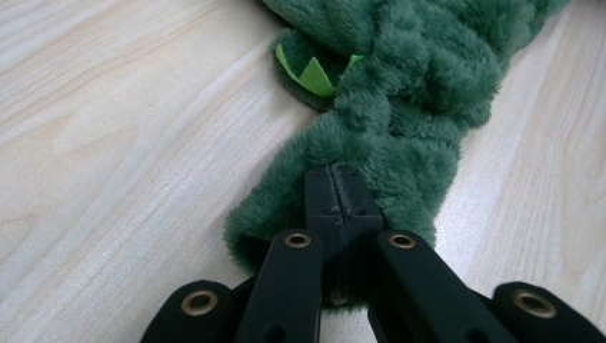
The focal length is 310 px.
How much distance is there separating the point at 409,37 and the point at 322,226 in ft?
0.22

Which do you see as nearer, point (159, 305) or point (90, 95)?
point (159, 305)

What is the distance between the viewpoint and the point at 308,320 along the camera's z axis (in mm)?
49

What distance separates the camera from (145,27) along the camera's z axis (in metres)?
0.13

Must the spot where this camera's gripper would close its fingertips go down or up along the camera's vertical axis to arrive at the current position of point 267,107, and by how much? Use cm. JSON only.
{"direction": "up", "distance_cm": 3.4}

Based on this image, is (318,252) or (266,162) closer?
(318,252)

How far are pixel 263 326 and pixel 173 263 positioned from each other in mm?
63

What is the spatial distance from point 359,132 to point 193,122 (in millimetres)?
65

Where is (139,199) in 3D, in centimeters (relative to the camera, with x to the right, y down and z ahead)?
(-5.6, 0.9, 10.6)

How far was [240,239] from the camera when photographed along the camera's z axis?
0.09 m

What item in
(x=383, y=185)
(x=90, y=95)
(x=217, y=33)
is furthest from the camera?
(x=217, y=33)

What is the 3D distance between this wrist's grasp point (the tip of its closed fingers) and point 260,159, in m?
0.03

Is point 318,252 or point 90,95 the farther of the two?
point 90,95

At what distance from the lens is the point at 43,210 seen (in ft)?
0.33

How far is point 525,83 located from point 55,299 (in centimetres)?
21.4

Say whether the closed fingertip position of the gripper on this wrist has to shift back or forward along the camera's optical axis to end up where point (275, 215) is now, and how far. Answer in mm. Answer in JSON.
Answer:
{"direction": "back", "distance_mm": 25}

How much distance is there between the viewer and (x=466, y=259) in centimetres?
11.6

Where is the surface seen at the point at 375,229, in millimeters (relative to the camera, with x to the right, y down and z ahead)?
(17, 14, 75)

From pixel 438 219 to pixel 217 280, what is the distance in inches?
3.31

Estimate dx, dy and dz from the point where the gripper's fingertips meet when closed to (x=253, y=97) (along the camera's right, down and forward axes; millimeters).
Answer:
(-30, -38, 15)

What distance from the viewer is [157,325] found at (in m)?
0.05

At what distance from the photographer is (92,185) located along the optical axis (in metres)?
0.11

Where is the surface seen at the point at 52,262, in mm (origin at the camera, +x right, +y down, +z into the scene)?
(-78, 28, 95)

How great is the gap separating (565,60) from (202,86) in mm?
191

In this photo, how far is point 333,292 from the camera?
77 millimetres

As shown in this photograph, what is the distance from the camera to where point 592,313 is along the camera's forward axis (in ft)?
0.38

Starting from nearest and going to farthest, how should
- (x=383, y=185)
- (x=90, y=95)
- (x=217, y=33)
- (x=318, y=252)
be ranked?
(x=318, y=252) < (x=383, y=185) < (x=90, y=95) < (x=217, y=33)
